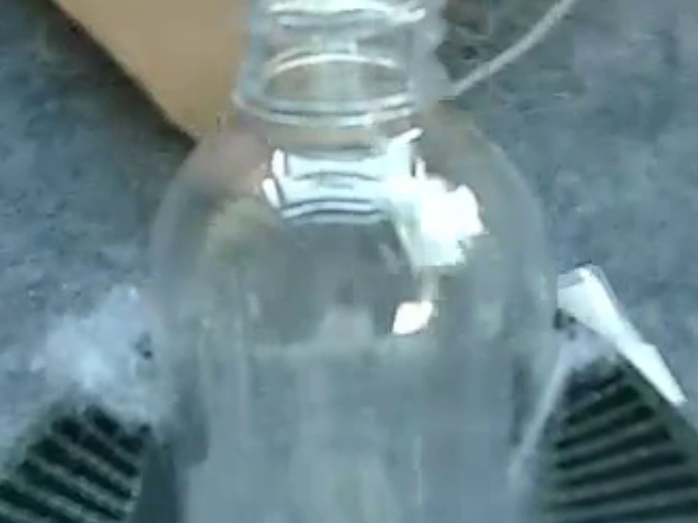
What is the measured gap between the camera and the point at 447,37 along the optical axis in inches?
11.33

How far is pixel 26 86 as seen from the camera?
0.950 feet

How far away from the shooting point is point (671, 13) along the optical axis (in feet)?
0.94

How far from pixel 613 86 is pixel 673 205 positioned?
0.04 m

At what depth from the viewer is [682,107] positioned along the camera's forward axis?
0.28 m

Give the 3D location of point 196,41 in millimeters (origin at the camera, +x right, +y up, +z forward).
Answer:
(-46, 67, 288)

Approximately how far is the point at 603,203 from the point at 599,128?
0.02 metres

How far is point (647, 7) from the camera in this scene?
28.8 cm

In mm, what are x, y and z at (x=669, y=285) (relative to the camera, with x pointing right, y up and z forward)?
(88, -6, 274)

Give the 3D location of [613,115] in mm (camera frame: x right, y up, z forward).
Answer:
(77, 42, 283)

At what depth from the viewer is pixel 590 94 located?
0.28 m

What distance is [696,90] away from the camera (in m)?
0.28

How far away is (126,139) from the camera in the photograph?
0.29 m

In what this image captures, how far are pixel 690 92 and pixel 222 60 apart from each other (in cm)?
13.7

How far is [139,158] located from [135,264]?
33mm

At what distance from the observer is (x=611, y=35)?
0.29 metres

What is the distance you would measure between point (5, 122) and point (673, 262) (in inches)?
7.90
